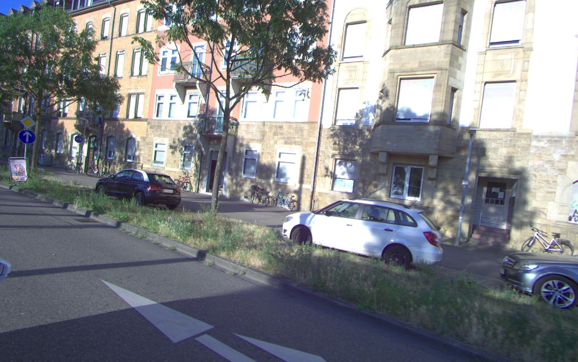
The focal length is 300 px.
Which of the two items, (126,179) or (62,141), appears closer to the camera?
(126,179)

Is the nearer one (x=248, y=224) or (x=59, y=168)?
(x=248, y=224)

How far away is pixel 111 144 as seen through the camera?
26.5 meters

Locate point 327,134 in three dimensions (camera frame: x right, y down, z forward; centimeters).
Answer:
(214, -300, 1686)

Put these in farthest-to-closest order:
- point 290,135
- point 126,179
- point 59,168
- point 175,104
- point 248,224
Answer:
point 59,168 > point 175,104 > point 290,135 > point 126,179 > point 248,224

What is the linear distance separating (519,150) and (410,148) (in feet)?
14.4

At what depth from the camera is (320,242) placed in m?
7.64

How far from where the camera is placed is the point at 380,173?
1502 centimetres

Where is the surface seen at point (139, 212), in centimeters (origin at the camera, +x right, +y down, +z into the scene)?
(-455, 67, 896)

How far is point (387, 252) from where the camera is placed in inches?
274

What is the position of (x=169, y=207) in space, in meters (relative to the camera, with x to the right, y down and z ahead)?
(-5.09, 0.72, 12.47)

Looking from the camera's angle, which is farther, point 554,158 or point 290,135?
point 290,135

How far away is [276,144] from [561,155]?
13505mm

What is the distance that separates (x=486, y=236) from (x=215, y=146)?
1653cm

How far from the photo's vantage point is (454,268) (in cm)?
840

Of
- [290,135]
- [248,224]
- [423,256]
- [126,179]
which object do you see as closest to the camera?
[423,256]

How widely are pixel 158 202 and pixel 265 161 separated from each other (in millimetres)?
8503

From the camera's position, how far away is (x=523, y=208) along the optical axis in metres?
12.6

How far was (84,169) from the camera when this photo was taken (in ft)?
91.6

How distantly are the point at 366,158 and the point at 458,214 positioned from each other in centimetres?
502

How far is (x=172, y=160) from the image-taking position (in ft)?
73.9

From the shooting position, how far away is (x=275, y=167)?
1836 centimetres

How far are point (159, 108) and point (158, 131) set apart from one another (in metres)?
1.89
